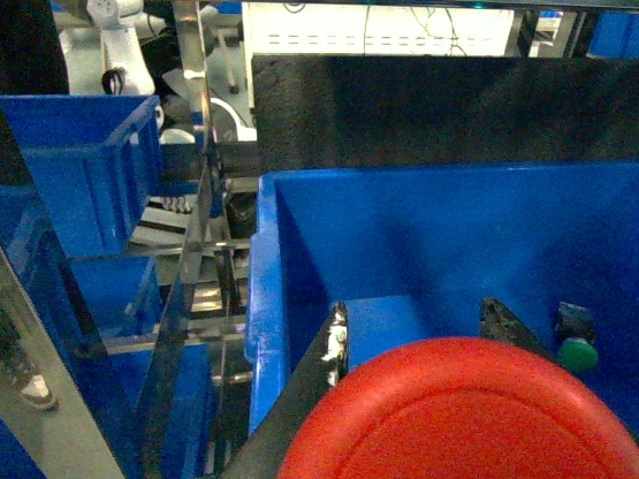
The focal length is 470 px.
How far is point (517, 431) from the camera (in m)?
0.073
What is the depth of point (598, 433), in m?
0.062
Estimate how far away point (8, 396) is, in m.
0.211
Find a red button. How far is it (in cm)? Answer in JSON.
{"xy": [462, 415], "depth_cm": 5.9}
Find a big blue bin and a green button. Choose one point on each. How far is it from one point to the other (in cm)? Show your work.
Big blue bin: at (265, 271), depth ≈ 32.9 cm
Green button: at (576, 343), depth ≈ 47.0 cm
Offset across the image ≈ 29.4 cm
Depth offset = 47.0 - 32.9 = 14.1 cm
Distance = sqrt(offset across the image^2 + depth offset^2) = sqrt(29.4^2 + 14.1^2) = 32.6 cm
